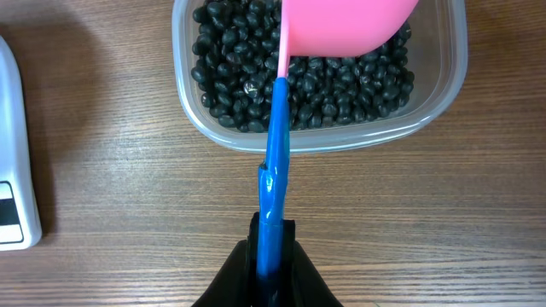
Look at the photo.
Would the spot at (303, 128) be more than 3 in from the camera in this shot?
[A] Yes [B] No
[A] Yes
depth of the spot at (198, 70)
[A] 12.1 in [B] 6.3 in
[B] 6.3 in
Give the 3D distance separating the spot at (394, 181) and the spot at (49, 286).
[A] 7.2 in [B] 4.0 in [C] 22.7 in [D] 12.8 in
[D] 12.8 in
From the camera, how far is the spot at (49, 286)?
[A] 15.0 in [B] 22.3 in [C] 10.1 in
[C] 10.1 in
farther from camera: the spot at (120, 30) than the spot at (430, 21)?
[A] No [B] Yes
[B] Yes
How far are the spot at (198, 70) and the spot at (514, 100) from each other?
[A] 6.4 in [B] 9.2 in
[B] 9.2 in
